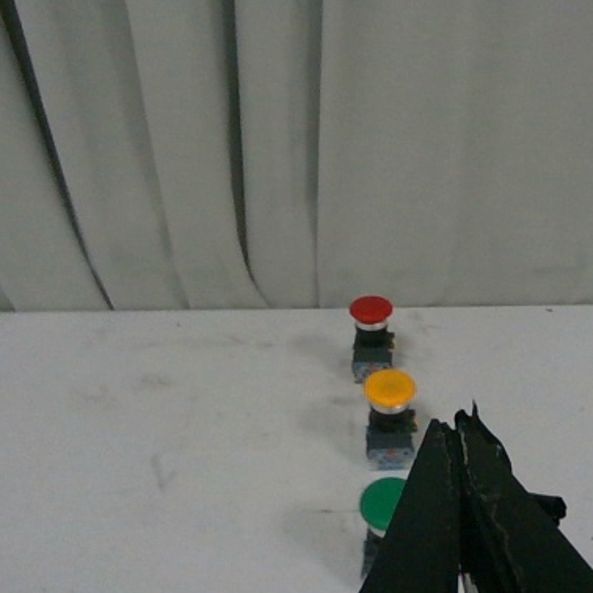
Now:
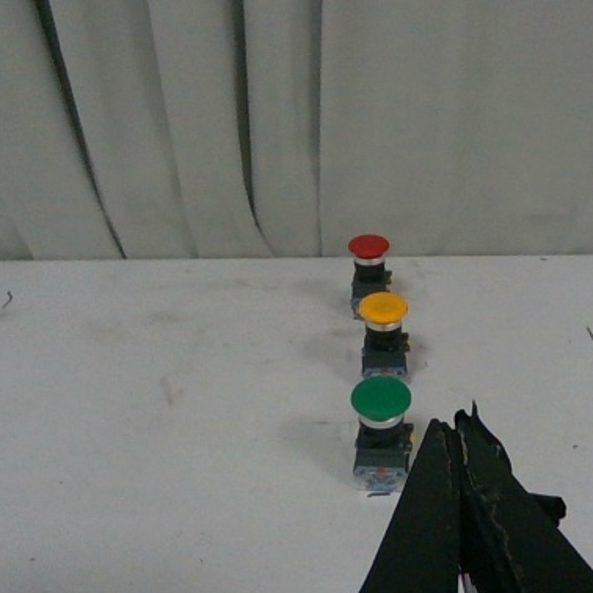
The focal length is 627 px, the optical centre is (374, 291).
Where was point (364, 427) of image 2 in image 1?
[374, 536]
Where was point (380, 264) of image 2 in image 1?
[382, 328]
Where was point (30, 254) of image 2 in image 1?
[11, 306]
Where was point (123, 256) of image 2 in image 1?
[110, 307]
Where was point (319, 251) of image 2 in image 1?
[316, 302]
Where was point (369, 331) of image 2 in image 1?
[374, 412]
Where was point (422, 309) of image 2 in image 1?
[426, 371]
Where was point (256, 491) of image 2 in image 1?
out of view
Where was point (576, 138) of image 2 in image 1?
[587, 191]
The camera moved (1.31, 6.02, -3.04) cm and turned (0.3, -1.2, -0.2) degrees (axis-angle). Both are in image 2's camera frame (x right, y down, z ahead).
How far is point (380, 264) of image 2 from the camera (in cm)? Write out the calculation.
Match in image 1: (382, 328)
Lens distortion: small
Without the rotation = (382, 328) rotated by (-0.3, 1.2, 0.2) degrees = (395, 331)
Parallax in y = 331 - 264 = 67 px
Pixels from centre = 331 - 291 = 40 px
Depth = (focal length * move down - pixels from centre * move ahead) / parallax = (627 * 6.02 - 40 * (-3.04)) / 67 = (3774.54 - (-121.6)) / 67 = 3896.14 / 67 = 58.2 cm
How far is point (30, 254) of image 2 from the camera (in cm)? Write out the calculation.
Match in image 1: (11, 306)
Lens distortion: small
Without the rotation = (11, 306) rotated by (-0.3, 1.2, 0.2) degrees = (28, 308)
Parallax in y = 308 - 254 = 54 px
Pixels from centre = 308 - 291 = 17 px
Depth = (focal length * move down - pixels from centre * move ahead) / parallax = (627 * 6.02 - 17 * (-3.04)) / 54 = (3774.54 - (-51.68)) / 54 = 3826.22 / 54 = 70.9 cm
